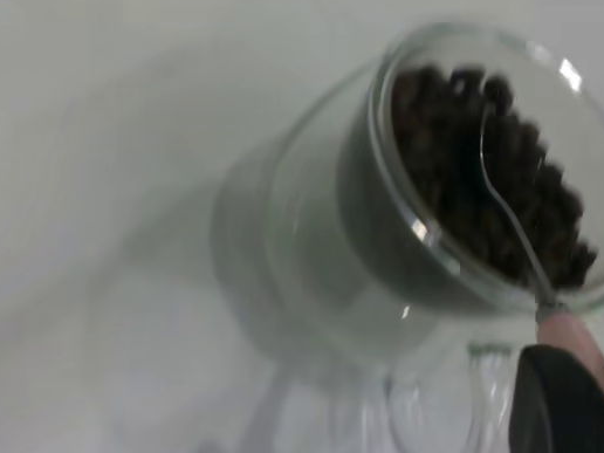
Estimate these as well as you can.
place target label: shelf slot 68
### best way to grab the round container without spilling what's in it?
grip the sides gently, keep it upright

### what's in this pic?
A blurry view of a clear round container of small dark round pieces with a metal utensil in it, on a pale surface.

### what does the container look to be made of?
It looks like clear glass or plastic.

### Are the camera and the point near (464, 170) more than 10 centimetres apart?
Yes

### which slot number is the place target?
slot 68

